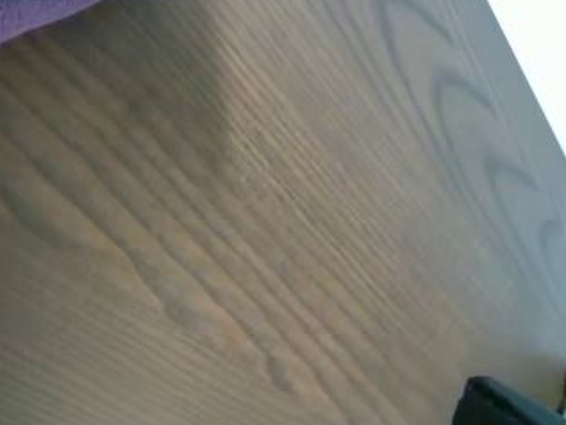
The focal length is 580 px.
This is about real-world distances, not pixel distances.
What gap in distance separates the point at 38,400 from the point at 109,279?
0.057 metres

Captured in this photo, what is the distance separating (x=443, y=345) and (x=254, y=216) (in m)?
0.233

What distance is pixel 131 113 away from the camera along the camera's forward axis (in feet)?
0.813

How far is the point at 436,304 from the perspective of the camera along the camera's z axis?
458 millimetres

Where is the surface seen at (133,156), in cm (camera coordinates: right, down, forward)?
(-6.6, -2.5, 24.9)

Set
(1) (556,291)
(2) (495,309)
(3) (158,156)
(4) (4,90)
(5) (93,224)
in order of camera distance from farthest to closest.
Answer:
1. (1) (556,291)
2. (2) (495,309)
3. (3) (158,156)
4. (5) (93,224)
5. (4) (4,90)

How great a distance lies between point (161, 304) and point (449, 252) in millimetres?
272

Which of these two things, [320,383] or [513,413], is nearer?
[513,413]

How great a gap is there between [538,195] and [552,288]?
4.14 inches

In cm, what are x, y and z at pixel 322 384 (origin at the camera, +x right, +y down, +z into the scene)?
(2.2, 10.4, 36.1)

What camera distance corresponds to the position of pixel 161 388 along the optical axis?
0.269 meters

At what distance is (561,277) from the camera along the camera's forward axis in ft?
2.127

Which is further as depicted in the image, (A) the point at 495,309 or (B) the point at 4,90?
(A) the point at 495,309

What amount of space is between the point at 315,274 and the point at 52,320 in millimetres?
167

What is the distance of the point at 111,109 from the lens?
0.787 ft

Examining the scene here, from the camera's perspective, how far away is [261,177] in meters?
0.311

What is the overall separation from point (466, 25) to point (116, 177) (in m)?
0.335

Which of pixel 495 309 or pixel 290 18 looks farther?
pixel 495 309

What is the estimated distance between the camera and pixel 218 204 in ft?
0.951

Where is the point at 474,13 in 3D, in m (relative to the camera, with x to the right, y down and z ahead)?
(0.145, -0.155, 0.478)

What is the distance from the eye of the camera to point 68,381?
9.12 inches

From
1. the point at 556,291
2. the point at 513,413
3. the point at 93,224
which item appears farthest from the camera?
the point at 556,291

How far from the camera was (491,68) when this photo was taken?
507 mm
